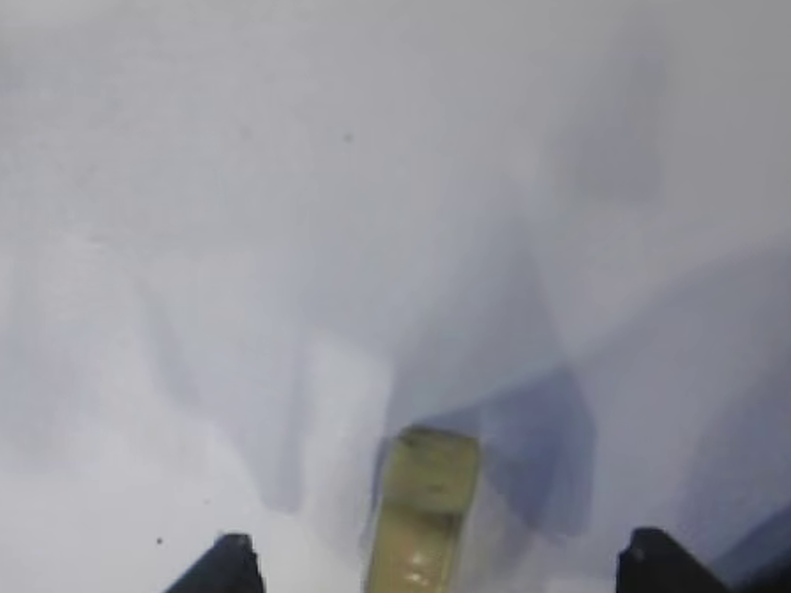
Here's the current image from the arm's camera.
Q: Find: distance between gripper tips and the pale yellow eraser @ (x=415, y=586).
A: approximately 0.6 centimetres
